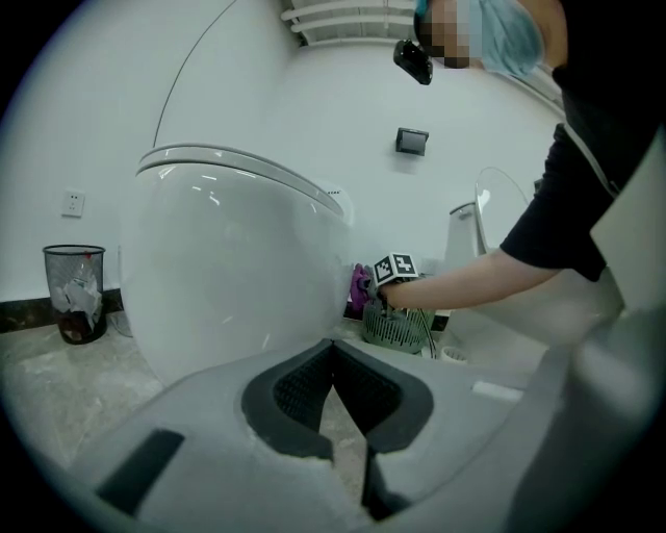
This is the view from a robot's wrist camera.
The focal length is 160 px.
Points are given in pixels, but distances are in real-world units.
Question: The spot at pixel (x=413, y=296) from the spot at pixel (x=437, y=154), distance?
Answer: About 96.3 cm

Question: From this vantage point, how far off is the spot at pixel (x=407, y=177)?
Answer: About 78.2 cm

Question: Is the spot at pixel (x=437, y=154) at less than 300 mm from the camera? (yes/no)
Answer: No

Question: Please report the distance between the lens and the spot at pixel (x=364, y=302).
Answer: About 51.3 cm

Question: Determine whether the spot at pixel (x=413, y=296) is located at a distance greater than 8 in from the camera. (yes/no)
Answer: Yes

